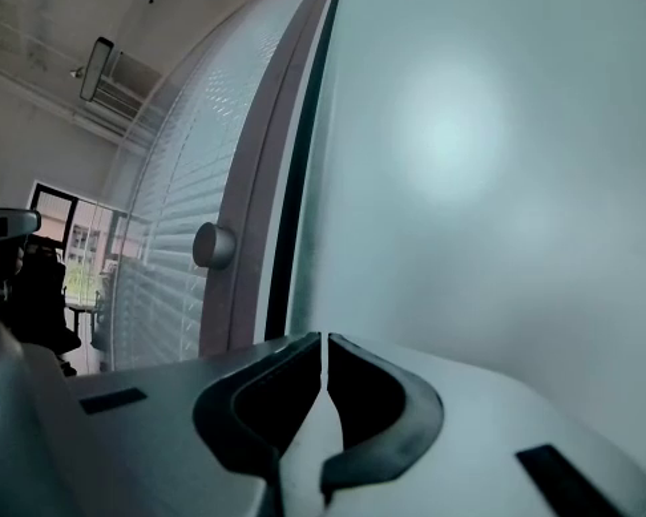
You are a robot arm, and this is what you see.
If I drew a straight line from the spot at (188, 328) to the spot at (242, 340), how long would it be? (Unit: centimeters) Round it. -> 12cm.
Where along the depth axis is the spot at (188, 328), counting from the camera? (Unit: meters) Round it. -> 0.20m.
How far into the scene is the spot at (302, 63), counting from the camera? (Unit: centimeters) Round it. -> 14cm.
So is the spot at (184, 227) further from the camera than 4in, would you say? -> Yes.
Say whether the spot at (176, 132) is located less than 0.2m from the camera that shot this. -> No.
